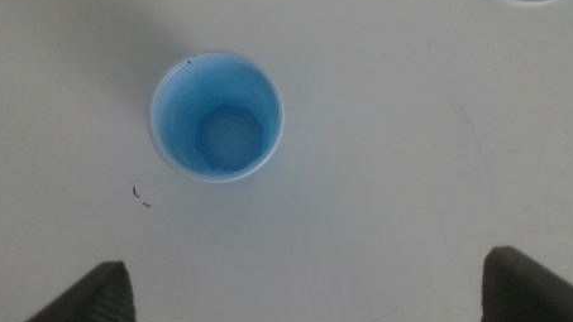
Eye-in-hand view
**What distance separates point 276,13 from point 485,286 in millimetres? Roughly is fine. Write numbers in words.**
Three hundred eleven millimetres

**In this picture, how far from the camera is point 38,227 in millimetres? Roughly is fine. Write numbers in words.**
Three hundred seventy-three millimetres

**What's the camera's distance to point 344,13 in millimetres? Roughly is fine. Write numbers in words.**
Three hundred ninety-seven millimetres

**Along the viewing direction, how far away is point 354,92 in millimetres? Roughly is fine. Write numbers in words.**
Three hundred eighty-eight millimetres

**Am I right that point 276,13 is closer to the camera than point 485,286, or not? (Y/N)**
N

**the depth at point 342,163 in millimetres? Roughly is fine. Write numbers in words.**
Three hundred eighty-one millimetres

